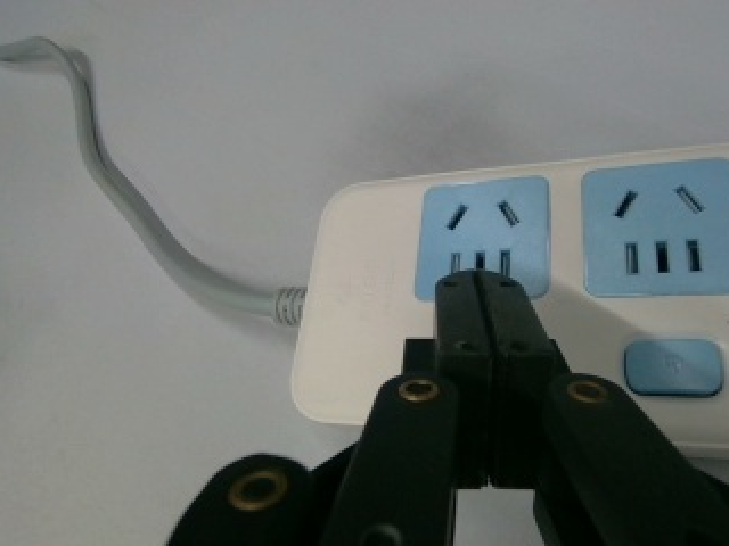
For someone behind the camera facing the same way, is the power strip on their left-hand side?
No
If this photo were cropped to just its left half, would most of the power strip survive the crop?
No
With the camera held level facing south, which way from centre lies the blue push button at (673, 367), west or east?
West
